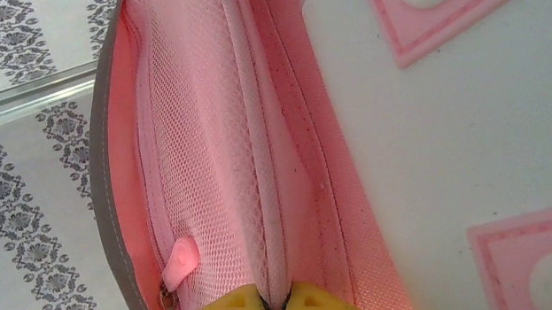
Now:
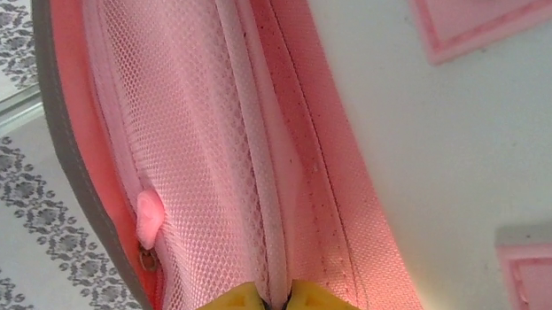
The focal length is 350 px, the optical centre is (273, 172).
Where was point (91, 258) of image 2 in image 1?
[60, 271]
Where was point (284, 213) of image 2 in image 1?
moved
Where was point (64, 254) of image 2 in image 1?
[31, 264]
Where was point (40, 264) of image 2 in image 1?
[3, 272]
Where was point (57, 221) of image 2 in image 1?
[29, 228]
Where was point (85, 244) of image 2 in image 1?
[56, 255]
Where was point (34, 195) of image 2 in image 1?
[10, 196]
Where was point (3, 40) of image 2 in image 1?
[3, 34]
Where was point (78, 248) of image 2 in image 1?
[48, 259]
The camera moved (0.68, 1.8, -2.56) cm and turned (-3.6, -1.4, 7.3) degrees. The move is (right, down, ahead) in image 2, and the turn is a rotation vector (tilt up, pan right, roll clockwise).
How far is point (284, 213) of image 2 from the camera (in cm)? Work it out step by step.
In image 1: it moved, so can't triangulate
Depth by eye ≈ 8.5 cm
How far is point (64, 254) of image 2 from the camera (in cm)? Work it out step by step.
In image 1: (31, 264)
Lens distortion: small
Corrected for the turn = (31, 264) rotated by (3.6, 1.4, -7.3) degrees = (59, 268)
Parallax in y = 268 - 254 = 14 px
Pixels from centre = 268 - 172 = 96 px
Depth = (focal length × move down - pixels from centre × move ahead) / parallax = (350 × 1.8 - 96 × (-2.56)) / 14 = (630 - (-245.76)) / 14 = 875.76 / 14 = 62.6 cm
